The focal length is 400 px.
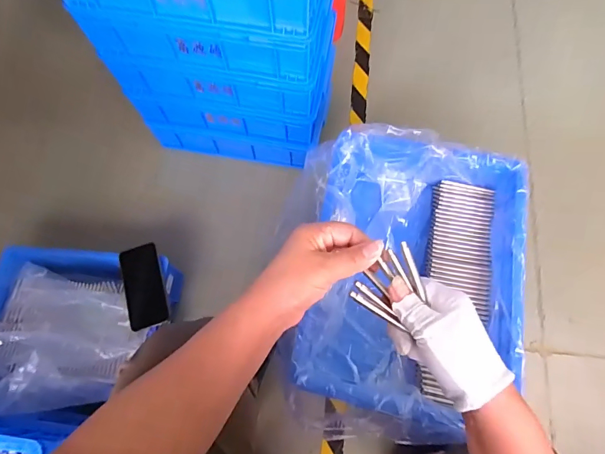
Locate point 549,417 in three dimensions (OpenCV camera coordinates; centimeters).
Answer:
(49.2, 37.8, 79.1)

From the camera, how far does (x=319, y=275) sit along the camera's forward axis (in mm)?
336

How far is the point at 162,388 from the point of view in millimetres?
331

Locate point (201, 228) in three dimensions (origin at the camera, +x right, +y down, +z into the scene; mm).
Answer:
(-255, 4, 1003)

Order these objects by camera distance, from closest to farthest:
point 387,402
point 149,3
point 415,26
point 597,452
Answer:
1. point 387,402
2. point 149,3
3. point 597,452
4. point 415,26

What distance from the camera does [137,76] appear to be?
30.36 inches

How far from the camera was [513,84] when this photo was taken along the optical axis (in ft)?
3.39

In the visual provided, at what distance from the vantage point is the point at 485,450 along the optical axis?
1.029 feet

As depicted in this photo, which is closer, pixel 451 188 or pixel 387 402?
pixel 387 402

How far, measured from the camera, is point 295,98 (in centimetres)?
74.6

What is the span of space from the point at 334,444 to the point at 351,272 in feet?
1.89

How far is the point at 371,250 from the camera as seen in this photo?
34.9 centimetres

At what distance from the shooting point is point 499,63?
1038 millimetres

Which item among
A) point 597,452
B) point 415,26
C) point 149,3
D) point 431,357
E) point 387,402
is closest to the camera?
point 431,357

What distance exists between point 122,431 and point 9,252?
2.089 feet

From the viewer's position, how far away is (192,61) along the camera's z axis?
0.71m

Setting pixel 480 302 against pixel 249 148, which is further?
pixel 249 148

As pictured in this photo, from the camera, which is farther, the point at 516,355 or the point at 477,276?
the point at 477,276

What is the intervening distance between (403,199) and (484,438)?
1.537 ft

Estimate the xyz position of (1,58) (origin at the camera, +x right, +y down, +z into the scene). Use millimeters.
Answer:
(-921, -517, 1217)

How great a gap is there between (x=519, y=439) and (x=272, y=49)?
0.60m

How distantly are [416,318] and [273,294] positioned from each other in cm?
12.0

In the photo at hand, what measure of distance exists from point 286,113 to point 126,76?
31.9cm
